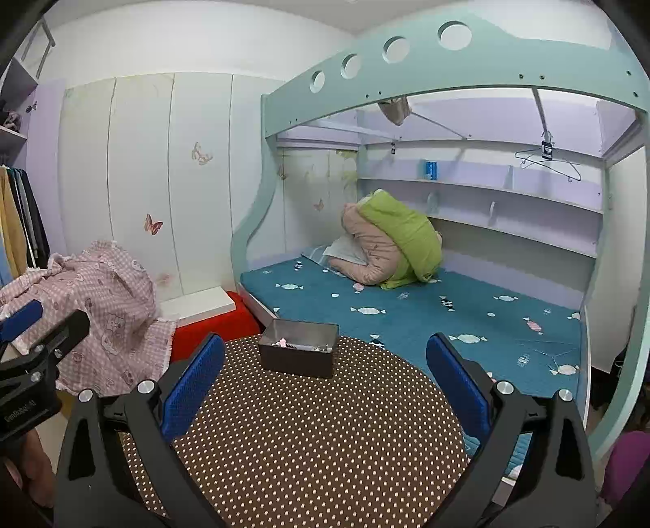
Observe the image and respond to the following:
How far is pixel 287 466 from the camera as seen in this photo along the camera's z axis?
265 millimetres

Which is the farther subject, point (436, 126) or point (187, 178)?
point (436, 126)

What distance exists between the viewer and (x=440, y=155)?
1.509 metres

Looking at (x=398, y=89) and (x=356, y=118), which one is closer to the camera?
(x=398, y=89)

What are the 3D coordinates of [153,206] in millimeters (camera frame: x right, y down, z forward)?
(-1015, -349, 1213)

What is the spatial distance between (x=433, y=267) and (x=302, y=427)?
131.1cm

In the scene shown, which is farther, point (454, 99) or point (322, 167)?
point (322, 167)

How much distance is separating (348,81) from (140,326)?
1.514 m

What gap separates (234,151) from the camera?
143.0 cm

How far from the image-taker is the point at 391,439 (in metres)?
0.303

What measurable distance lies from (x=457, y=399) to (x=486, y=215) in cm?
160.8

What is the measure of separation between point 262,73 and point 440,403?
6.505 ft

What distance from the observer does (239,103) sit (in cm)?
133.7

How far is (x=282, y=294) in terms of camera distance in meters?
1.399

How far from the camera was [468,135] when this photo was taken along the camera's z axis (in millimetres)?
1275

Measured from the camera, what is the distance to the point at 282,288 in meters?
1.471

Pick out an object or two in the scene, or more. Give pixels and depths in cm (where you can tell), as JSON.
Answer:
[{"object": "table", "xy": [304, 439], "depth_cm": 31.4}, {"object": "box", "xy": [298, 348]}]

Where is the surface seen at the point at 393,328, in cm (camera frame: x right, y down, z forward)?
(30.7, 28.5, 106.7)
